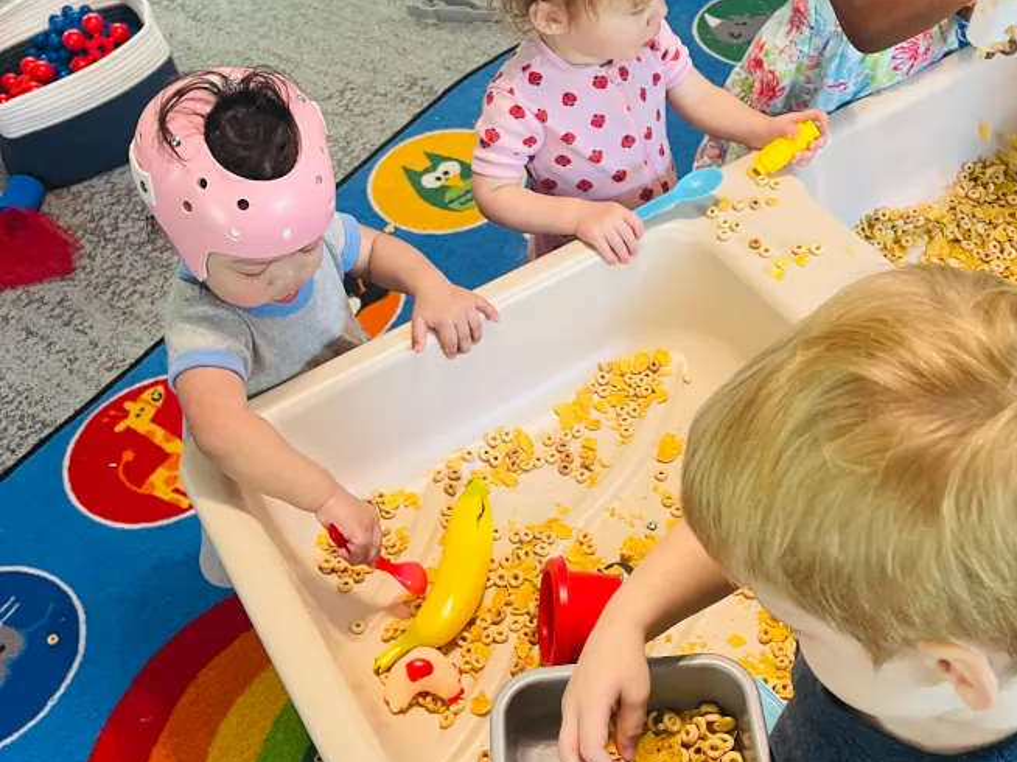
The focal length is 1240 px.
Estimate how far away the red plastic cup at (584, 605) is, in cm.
86.7
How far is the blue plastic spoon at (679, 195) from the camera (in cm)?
111.5
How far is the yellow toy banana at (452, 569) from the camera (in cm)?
96.4
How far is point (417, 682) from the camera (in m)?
0.931
